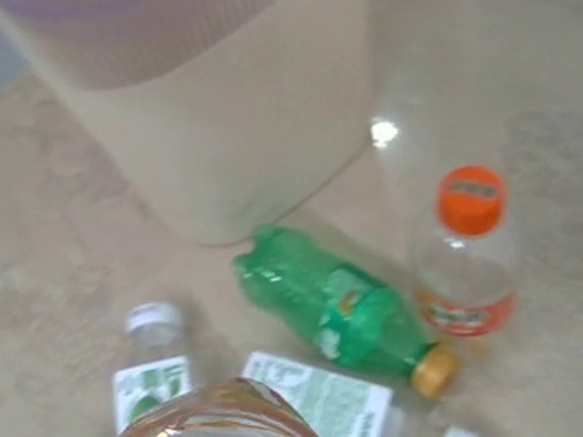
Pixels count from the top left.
1. What distance is the bin seen at (x=228, y=104) from the camera at? Measure in centimetres.
I'd say 38.8 centimetres.
2. I'd like the distance from the camera to pixel (x=90, y=319). Measure in centimetres.
Its depth is about 51.2 centimetres.
3. Camera-to-pixel (x=25, y=73) range? Measure in centimetres.
Depth: 70.0 centimetres.
4. What's the z-distance of pixel (x=182, y=155) from the camera? Measure in centimetres.
About 41.0 centimetres.
